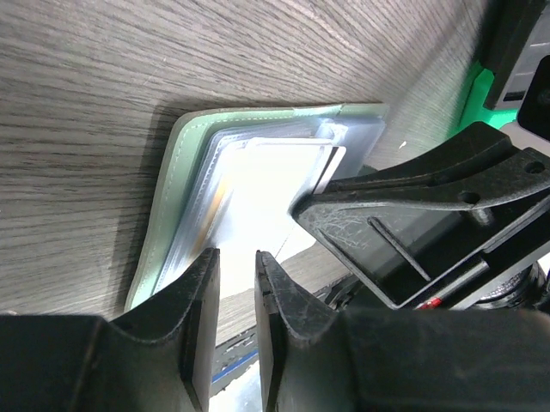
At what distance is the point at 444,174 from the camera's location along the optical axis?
19.4 cm

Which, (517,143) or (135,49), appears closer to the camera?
(135,49)

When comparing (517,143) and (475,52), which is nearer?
(517,143)

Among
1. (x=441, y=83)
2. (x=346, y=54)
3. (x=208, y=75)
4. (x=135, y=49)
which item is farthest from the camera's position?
(x=441, y=83)

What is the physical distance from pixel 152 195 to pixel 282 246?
9.9 cm

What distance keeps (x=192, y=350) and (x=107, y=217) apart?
0.059 metres

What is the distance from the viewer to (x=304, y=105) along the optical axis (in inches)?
6.21

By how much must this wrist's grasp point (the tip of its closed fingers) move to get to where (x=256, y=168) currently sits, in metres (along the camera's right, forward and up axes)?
(0.009, -0.008, 0.033)

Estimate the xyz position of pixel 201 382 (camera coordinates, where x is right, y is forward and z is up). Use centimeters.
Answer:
(-1.8, 8.9, -4.3)

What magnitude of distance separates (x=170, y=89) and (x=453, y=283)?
0.162m

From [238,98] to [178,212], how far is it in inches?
1.75

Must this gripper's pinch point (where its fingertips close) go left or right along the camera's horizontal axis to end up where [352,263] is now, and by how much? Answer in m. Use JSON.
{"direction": "right", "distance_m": 0.054}

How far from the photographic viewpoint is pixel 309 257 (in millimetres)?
317

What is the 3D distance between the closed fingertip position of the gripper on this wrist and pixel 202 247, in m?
0.014

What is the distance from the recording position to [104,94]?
86mm

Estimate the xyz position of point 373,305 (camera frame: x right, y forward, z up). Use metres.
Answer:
(0.140, 0.548, -0.144)

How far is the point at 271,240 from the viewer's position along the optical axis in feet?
0.621

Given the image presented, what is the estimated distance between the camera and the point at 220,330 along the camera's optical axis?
0.267m

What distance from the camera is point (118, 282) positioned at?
137 millimetres

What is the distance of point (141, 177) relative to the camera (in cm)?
11.2

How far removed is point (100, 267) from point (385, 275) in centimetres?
14.3

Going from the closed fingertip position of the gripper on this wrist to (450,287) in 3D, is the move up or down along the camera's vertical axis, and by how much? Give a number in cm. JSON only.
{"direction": "down", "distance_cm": 2.1}

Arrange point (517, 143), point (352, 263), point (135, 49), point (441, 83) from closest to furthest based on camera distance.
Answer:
point (135, 49)
point (352, 263)
point (517, 143)
point (441, 83)

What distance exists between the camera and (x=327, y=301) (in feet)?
1.669

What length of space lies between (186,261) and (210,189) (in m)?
0.037

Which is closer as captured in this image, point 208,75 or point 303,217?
point 208,75

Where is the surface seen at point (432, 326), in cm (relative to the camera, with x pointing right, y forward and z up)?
(1.4, 3.4, -1.1)
